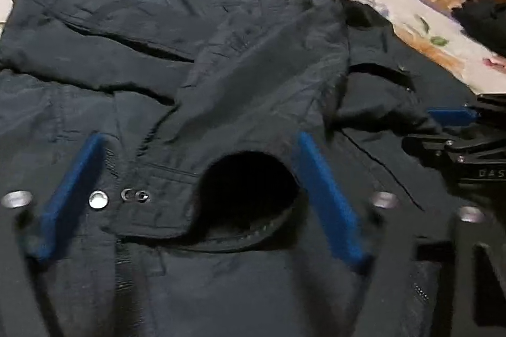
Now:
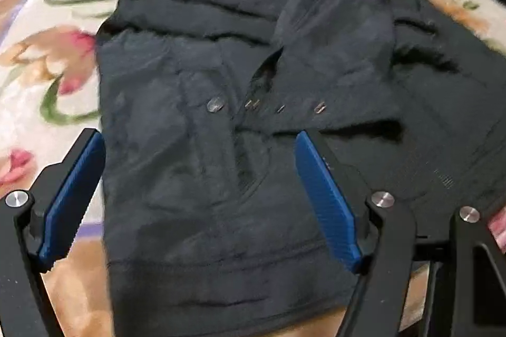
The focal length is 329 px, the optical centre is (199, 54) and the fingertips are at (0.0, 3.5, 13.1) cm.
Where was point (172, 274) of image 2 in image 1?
out of view
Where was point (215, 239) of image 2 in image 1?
out of view
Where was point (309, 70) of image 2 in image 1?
[217, 138]
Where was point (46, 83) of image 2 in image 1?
out of view
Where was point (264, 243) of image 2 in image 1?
out of view
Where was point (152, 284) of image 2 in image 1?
out of view
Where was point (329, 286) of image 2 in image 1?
out of view
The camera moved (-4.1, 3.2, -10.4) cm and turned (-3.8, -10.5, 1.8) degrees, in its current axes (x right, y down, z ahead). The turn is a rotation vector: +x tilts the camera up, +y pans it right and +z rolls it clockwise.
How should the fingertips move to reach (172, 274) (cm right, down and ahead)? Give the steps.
Match in image 1: out of view, so can't triangulate
Depth by eye ≈ 15.2 cm
Right of the camera ≈ -1.5 cm
Down from the camera ≈ 12.2 cm
From the fingertips = (right, down, depth) − fingertips = (-1.5, 12.2, 15.2) − (0.0, 3.5, 13.1) = (-1.5, 8.7, 2.1) cm
Is that point where the fingertips would close? no
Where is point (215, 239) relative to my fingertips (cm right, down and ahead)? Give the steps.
Match in image 1: out of view, so can't triangulate
Depth by eye ≈ 17.4 cm
Right of the camera ≈ 1.0 cm
Down from the camera ≈ 11.1 cm
From the fingertips = (right, down, depth) − fingertips = (1.0, 11.1, 17.4) − (0.0, 3.5, 13.1) = (1.0, 7.6, 4.3) cm
Is that point where the fingertips would close? no
